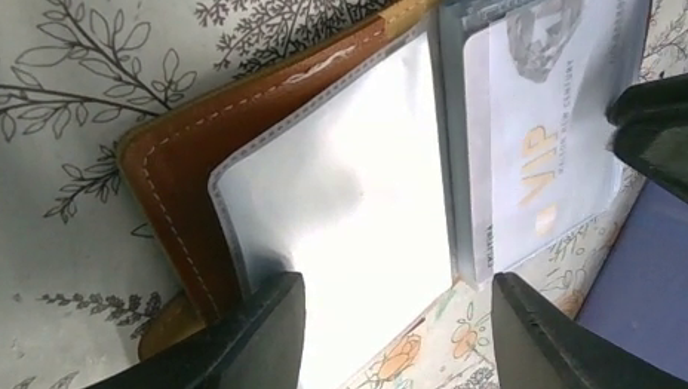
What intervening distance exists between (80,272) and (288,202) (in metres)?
0.04

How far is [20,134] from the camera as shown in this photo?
0.339 ft

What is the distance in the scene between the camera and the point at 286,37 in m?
0.12

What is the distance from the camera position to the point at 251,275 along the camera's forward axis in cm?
13.9

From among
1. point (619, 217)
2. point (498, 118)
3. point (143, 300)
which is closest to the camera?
point (143, 300)

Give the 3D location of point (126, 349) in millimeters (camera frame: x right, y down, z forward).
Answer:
(-45, 32, 138)

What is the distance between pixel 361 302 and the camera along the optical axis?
17.0cm

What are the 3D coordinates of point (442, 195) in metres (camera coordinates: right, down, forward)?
(0.027, 0.000, 0.171)

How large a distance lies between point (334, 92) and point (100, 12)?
0.05 m

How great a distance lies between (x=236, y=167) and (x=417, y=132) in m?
0.05

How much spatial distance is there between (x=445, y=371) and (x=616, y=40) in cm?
13.8

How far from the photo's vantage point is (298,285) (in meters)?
0.14

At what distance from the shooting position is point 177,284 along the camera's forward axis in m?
0.14

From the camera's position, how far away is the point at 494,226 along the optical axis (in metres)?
0.18

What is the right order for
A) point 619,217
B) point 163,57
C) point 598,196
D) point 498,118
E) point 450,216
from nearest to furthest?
1. point 163,57
2. point 498,118
3. point 450,216
4. point 598,196
5. point 619,217

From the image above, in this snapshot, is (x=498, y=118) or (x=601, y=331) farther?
(x=601, y=331)

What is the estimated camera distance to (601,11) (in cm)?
15.2

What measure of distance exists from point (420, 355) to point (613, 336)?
124mm

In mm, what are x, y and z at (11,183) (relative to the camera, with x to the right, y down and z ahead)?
(-52, -2, 106)

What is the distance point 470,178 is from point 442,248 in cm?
2.9

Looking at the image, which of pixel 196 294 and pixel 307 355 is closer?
pixel 196 294

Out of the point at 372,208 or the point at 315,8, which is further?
the point at 372,208

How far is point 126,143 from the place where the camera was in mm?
112
